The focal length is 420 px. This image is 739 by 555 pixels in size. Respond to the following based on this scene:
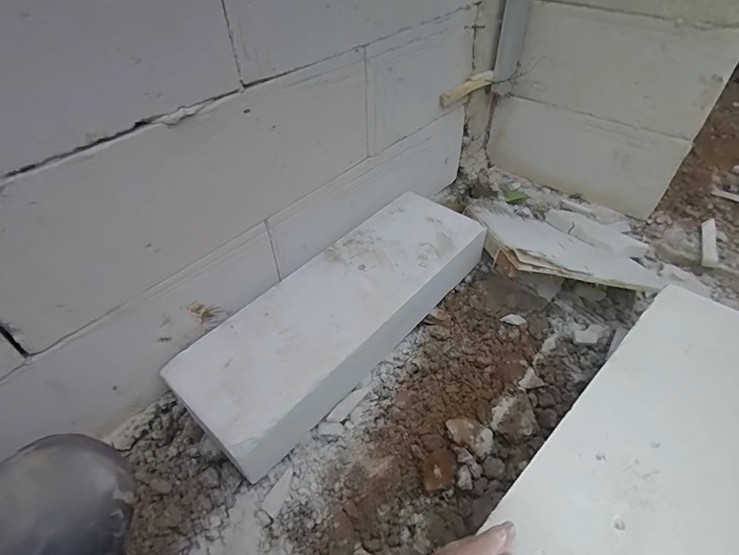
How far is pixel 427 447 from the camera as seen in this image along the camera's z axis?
64.6cm

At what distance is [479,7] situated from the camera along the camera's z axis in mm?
844

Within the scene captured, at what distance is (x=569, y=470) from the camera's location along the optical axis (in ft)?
1.37

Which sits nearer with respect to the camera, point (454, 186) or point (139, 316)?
point (139, 316)

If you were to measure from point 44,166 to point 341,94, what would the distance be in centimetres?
41.9

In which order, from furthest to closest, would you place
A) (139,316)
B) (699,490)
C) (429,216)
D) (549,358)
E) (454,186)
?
1. (454,186)
2. (429,216)
3. (549,358)
4. (139,316)
5. (699,490)

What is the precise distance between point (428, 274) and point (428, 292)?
0.109 feet

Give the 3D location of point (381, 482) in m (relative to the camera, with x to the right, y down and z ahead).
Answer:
(0.017, 0.294, 0.606)

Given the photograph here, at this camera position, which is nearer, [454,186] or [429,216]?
[429,216]

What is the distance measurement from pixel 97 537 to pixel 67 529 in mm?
26

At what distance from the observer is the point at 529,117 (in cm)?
102.7

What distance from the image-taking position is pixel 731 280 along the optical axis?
0.91 metres

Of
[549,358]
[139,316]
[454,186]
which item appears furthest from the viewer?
[454,186]

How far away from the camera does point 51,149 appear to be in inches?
17.07

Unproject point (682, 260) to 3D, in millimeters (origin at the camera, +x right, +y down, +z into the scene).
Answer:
(703, -39, 949)

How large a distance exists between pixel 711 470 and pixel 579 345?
0.35 meters

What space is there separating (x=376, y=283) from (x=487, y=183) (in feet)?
1.89

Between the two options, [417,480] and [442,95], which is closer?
[417,480]

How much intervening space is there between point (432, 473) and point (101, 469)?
0.42 m

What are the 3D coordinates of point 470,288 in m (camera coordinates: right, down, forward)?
(0.207, 0.022, 0.862)

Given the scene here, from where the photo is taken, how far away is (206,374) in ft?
2.04

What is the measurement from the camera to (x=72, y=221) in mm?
481

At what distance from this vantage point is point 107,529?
36.8 cm
